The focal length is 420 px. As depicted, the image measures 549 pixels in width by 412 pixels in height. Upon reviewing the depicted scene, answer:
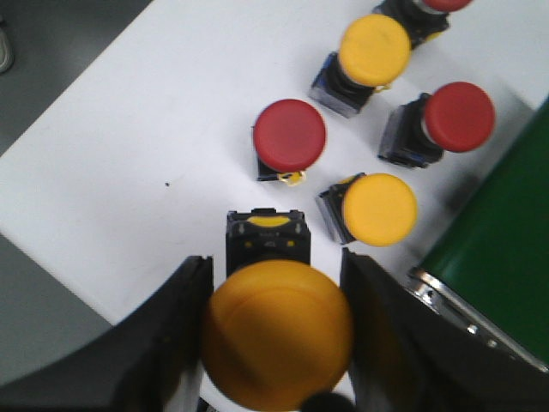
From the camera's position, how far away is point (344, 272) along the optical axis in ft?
0.42

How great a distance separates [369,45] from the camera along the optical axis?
0.722 feet

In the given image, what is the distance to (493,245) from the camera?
22.5 cm

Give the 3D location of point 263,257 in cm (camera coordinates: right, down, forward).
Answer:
(-0.4, 2.2, 13.0)

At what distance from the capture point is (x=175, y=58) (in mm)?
283

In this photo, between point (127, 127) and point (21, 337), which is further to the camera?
point (21, 337)

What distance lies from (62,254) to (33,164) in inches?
2.36

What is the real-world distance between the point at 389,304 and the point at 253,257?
0.169ft

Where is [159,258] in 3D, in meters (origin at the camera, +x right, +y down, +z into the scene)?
(-0.075, 0.047, 0.274)

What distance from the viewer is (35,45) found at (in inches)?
36.89

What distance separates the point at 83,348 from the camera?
0.07 m

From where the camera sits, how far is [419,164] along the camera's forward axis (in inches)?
10.80

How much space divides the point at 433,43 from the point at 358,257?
23.8 centimetres

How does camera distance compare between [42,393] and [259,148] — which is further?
[259,148]

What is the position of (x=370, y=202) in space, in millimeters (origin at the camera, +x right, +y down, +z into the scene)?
(48, 8, 214)

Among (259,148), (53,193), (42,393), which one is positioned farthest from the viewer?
(53,193)

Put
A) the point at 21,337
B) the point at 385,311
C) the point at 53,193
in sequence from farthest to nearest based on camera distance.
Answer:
the point at 21,337 > the point at 53,193 > the point at 385,311

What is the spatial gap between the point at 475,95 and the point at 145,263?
0.22 meters

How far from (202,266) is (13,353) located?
996 millimetres

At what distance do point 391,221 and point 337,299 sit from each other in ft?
0.38

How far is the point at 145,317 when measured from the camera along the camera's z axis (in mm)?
85

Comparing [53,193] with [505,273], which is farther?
[53,193]

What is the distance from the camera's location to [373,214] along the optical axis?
0.21 m
